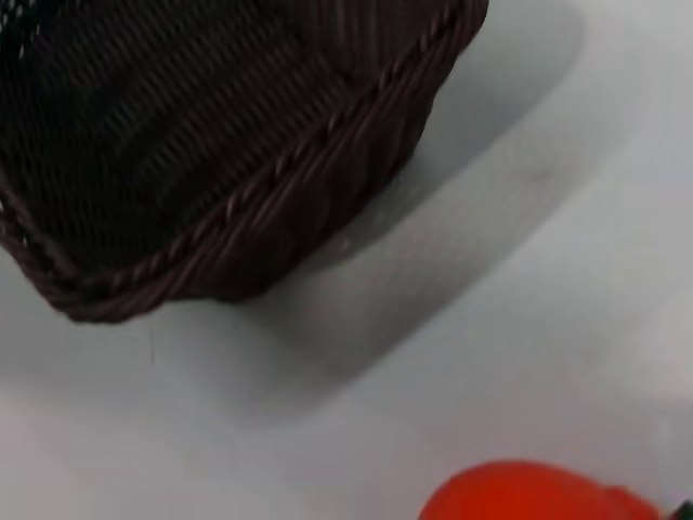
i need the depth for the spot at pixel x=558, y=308 In camera coordinates, the spot at pixel x=558, y=308 has a depth of 32.7 centimeters.
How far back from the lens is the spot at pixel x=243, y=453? The camera sees the spot at pixel x=243, y=453 at a depth of 33.7 centimeters.
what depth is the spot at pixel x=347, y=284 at The spot at pixel x=347, y=284 sits 35.6 centimeters from the camera.
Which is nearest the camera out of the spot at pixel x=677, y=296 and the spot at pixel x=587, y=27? Of the spot at pixel x=677, y=296 and the spot at pixel x=587, y=27, nearest the camera position is the spot at pixel x=677, y=296.
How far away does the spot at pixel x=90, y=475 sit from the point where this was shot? Seen from the camera, the spot at pixel x=90, y=475 lies at a depth of 35.1 centimeters.
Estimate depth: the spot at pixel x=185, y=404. The distance from the camera to the spot at pixel x=185, y=404 is 35.4 centimeters.
